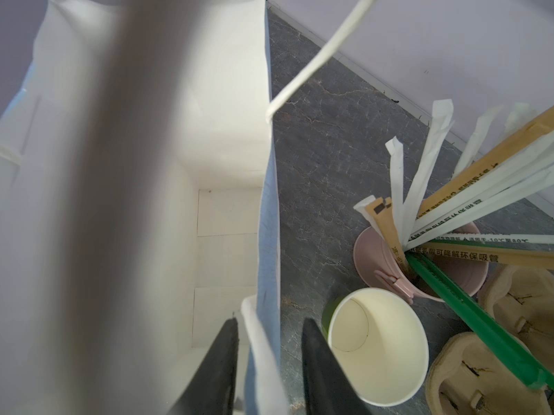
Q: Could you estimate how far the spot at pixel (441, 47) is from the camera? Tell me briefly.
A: Close to 34.8 centimetres.
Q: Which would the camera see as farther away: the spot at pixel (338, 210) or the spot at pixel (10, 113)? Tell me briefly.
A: The spot at pixel (338, 210) is farther.
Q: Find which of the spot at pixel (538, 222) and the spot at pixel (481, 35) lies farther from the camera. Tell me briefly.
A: The spot at pixel (538, 222) is deeper.
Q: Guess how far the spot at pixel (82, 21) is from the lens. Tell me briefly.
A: About 11.9 centimetres.
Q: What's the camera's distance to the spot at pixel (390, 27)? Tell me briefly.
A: 37.6 centimetres, roughly.
